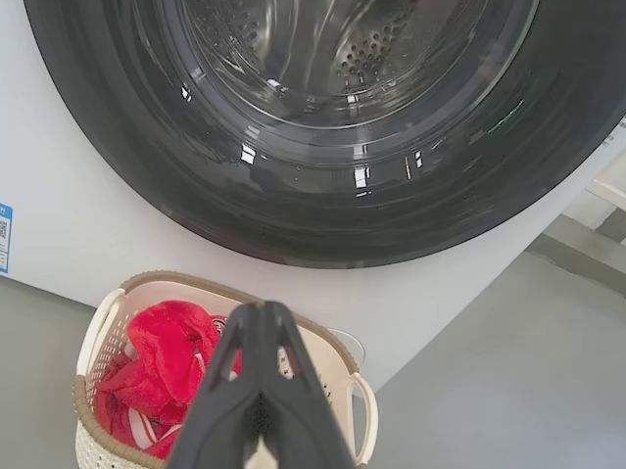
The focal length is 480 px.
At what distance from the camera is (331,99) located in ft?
1.64

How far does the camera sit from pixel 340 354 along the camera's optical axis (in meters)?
0.61

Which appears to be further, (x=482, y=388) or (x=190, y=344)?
(x=482, y=388)

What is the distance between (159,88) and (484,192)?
12.61 inches

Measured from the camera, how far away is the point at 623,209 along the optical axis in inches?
59.36

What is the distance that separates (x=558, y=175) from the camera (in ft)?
1.46

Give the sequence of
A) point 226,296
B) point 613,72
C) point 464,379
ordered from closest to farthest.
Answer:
point 613,72 → point 226,296 → point 464,379

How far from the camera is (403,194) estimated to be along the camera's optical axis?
49.9 centimetres

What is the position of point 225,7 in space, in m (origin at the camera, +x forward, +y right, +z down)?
(0.433, -0.078, -0.203)

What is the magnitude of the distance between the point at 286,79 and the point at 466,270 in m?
0.28

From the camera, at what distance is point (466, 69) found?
46.7 cm

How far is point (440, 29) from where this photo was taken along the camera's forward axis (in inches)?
18.11

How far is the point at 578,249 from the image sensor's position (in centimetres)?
149.5

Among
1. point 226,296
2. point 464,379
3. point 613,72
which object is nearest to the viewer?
point 613,72

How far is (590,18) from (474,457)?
0.67 metres

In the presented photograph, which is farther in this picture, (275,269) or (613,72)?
(275,269)

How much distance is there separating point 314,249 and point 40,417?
347 mm

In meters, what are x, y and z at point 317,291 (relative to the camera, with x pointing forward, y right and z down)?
(0.589, 0.006, 0.071)

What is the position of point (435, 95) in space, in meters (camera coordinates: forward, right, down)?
(0.486, 0.118, -0.134)

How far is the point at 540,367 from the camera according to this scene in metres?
1.12

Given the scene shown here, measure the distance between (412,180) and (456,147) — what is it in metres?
0.05

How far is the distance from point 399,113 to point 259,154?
0.15m

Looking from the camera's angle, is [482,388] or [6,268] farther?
[482,388]
